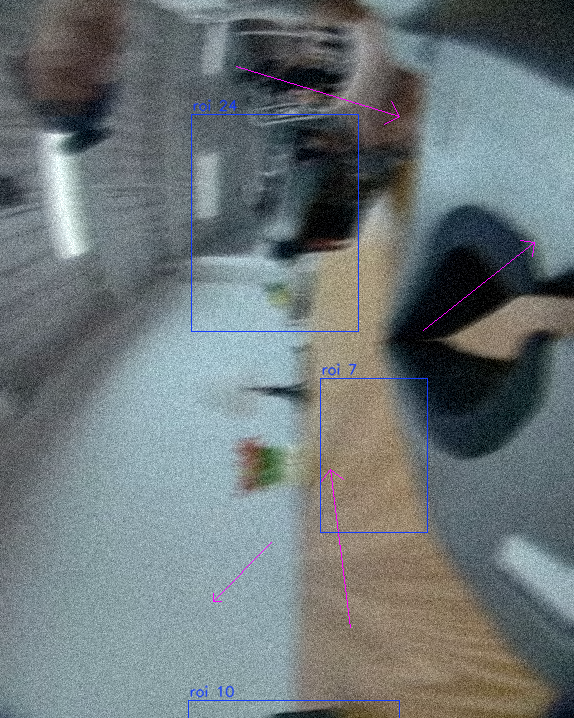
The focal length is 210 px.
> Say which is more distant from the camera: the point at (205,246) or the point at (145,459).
point at (205,246)
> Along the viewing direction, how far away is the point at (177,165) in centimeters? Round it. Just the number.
186
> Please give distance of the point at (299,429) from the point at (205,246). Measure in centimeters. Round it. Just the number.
403
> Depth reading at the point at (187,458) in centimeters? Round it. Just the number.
103
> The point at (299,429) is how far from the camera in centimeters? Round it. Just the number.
69
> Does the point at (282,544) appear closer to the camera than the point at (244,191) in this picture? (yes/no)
Yes
